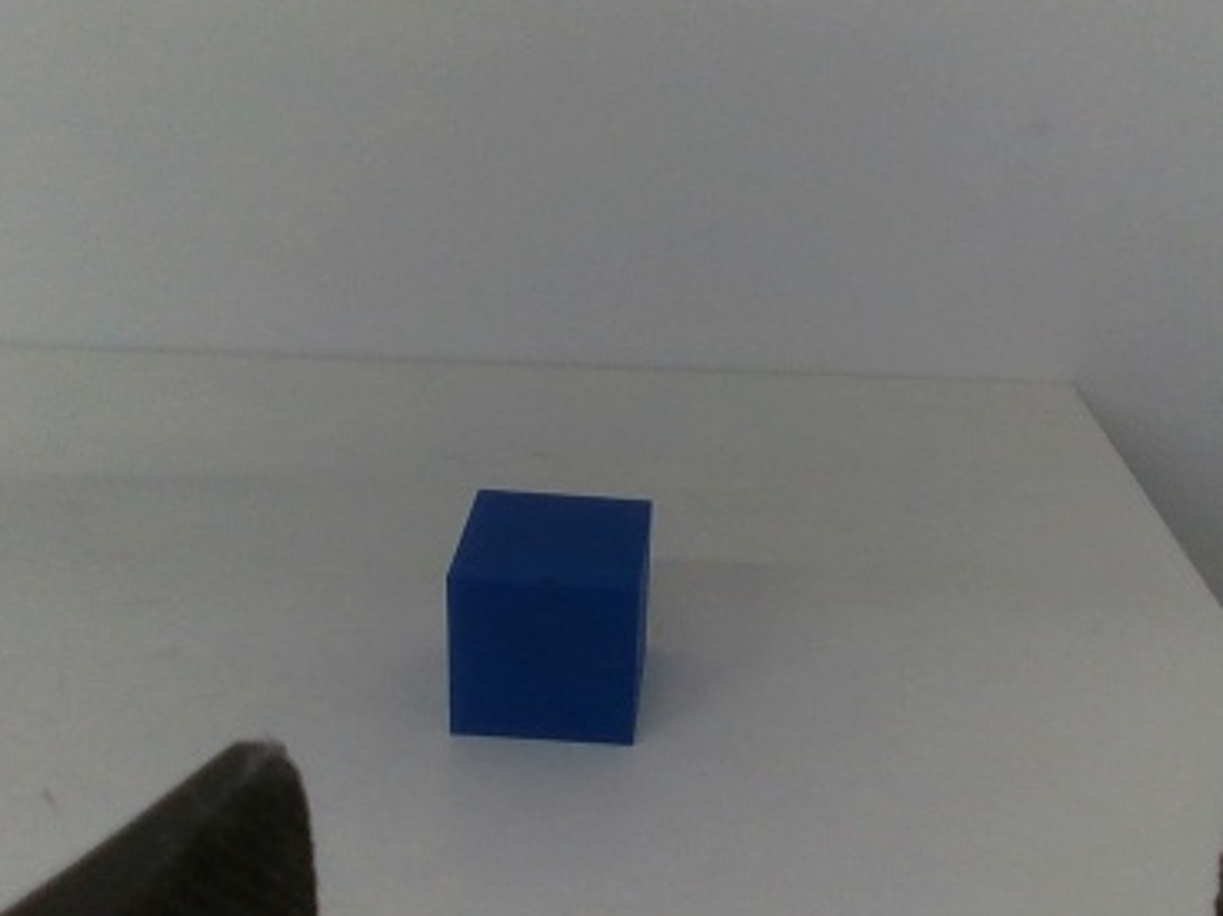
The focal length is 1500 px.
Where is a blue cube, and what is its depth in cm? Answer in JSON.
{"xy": [544, 581], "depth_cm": 39.3}
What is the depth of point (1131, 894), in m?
0.383
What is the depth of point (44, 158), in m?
0.618
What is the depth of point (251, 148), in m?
0.619
